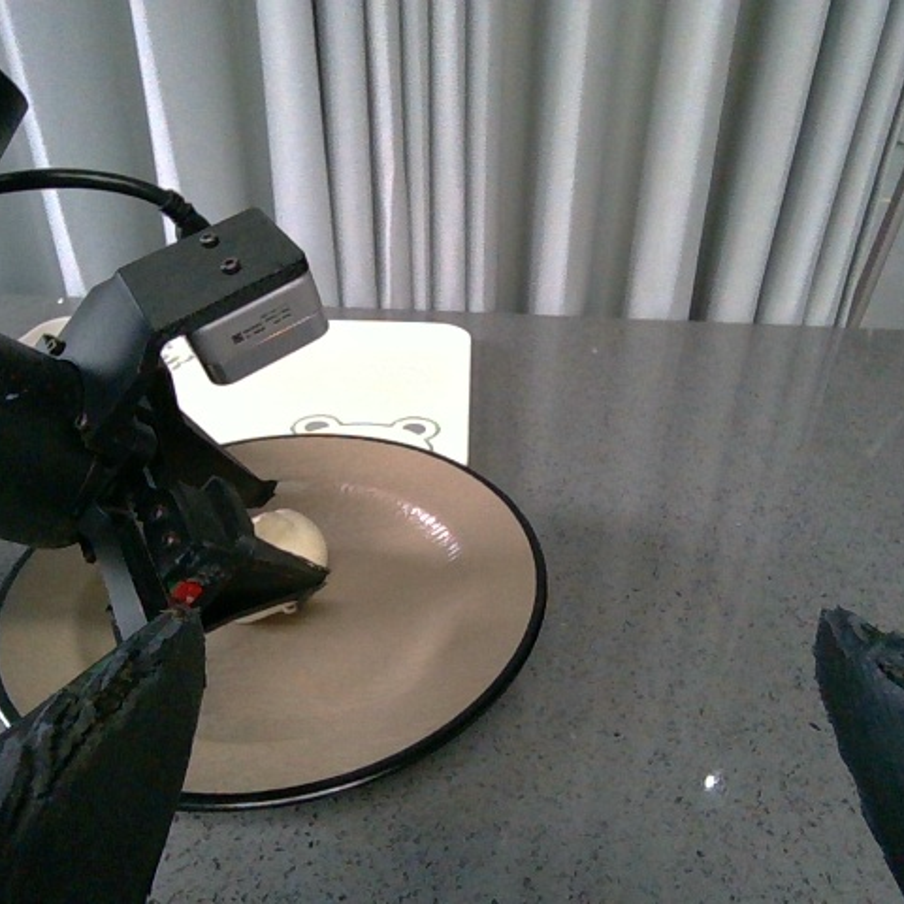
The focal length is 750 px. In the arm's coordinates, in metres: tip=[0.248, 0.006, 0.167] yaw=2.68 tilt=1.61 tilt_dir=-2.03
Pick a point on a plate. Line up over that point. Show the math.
Plate: pixel (398, 660)
Going straight down, the gripper lands: below the image
Error right in the image ≈ -0.027 m
Error up in the image ≈ 0.149 m
Image right, in the arm's axes = (cos(yaw), sin(yaw)) = (cos(2.68), sin(2.68)) = (-0.895, 0.445)
Image up, in the arm's axes = (-sin(yaw), cos(yaw)) = (-0.445, -0.895)
Move = error right * image right + error up * image up = -0.027 * (-0.895, 0.445) + 0.149 * (-0.445, -0.895) = (-0.042, -0.145) m
Goal = tip + move = (0.248, 0.006) + (-0.042, -0.145) = (0.206, -0.139) m
Distance to move = sqrt((-0.042)^2 + (-0.145)^2) = 0.151 m
Lined up before the move (within 0.02 m)? 0.151 >= 0.02, so no
